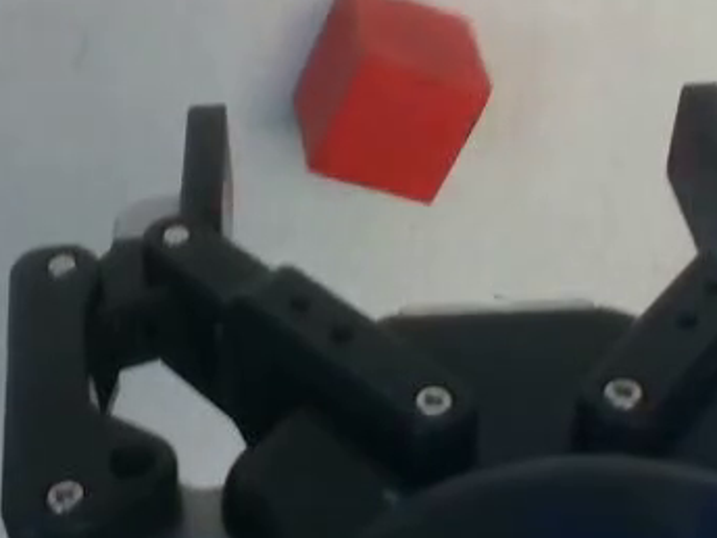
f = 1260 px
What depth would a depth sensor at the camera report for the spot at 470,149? 0.497 meters
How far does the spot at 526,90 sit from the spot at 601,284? 0.108 meters
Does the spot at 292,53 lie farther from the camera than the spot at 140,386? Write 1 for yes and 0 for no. 0
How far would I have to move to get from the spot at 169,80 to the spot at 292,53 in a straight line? 0.046 meters
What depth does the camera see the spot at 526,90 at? 0.483 meters
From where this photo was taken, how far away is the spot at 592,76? 0.483 meters
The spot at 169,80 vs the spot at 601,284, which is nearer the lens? the spot at 169,80
